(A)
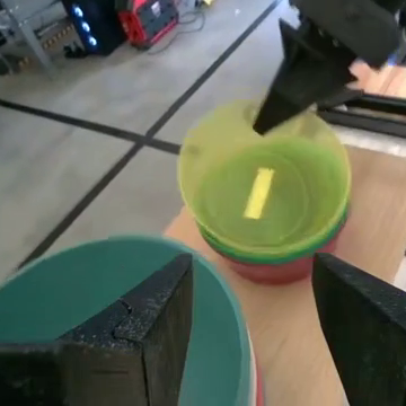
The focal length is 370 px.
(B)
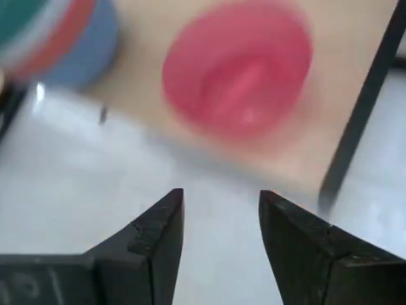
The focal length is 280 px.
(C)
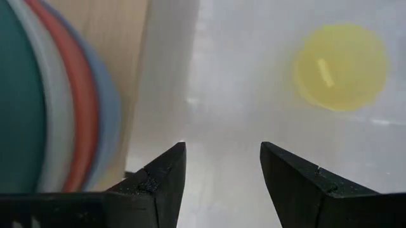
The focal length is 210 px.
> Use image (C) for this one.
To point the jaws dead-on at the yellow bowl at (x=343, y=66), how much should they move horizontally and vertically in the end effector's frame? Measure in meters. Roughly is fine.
right 0.21 metres / up 0.02 metres
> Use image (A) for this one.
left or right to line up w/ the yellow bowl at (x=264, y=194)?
right
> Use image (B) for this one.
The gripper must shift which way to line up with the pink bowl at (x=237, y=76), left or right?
right
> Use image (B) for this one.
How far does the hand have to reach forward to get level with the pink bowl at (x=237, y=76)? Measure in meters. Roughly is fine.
0.15 metres
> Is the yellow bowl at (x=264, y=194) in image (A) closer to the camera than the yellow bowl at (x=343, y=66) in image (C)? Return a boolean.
true
